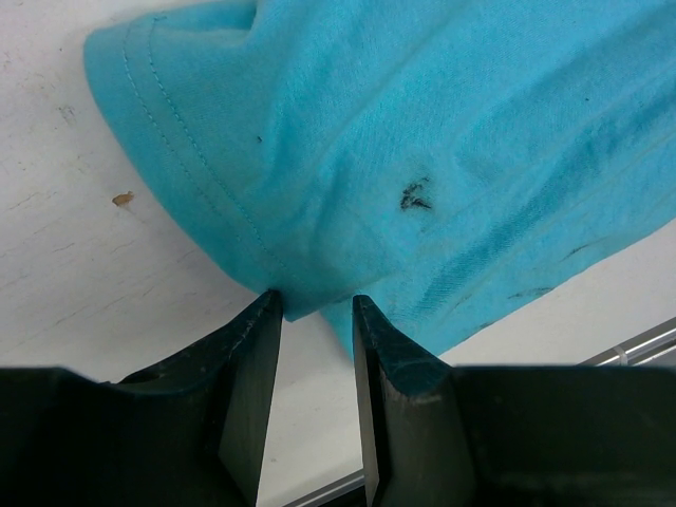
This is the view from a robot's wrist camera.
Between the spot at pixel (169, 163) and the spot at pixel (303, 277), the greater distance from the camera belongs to the spot at pixel (303, 277).
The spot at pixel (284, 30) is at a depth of 10.7 cm.
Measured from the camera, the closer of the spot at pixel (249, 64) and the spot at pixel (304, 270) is the spot at pixel (249, 64).
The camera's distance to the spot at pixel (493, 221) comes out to 14.5 cm.
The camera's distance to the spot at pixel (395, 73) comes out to 11.9 cm.
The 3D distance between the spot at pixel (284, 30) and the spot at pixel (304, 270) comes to 7.7 cm.
